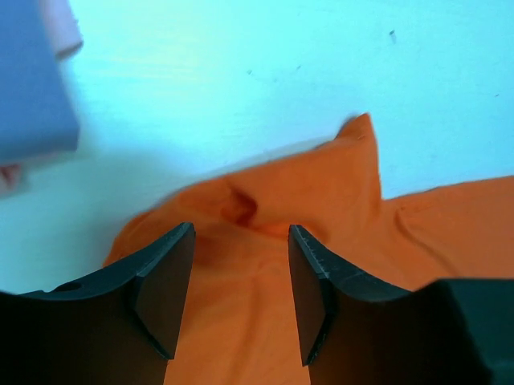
State the distance between the gripper fingertips and the orange cloth at (265,273). Measure in cm. Round it. Spell it out.
Answer: Ten centimetres
